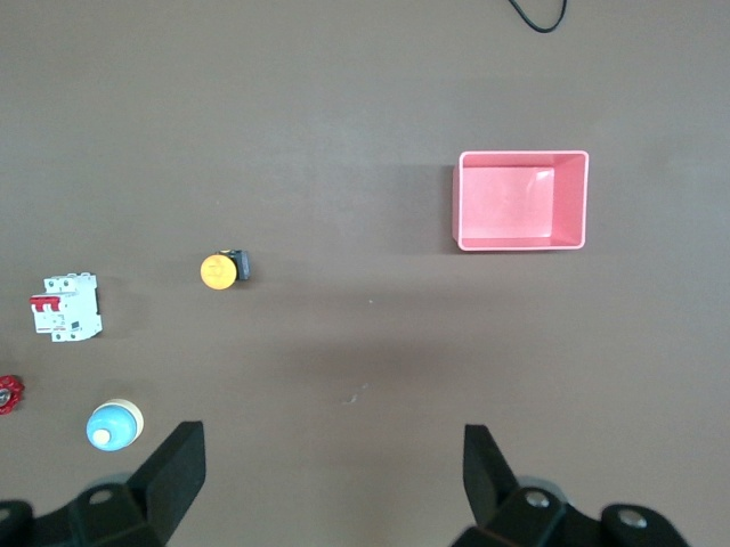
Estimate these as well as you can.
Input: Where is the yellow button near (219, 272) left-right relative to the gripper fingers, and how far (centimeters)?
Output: Something like 15.0 cm left.
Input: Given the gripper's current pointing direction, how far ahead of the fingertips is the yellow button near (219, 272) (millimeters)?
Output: Estimated 329 mm.
